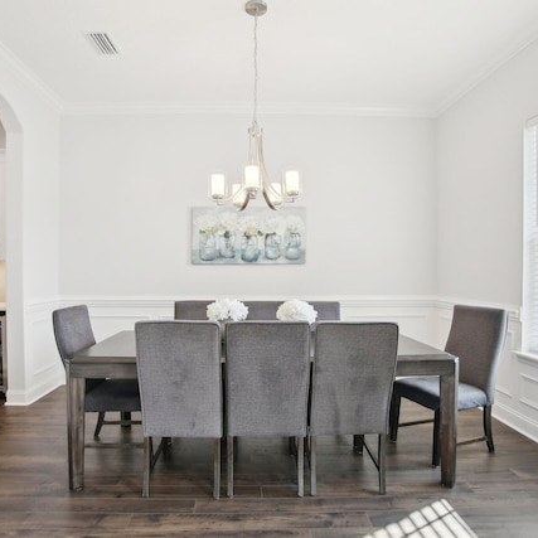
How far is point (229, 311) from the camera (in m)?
2.847
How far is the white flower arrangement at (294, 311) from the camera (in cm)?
275.4
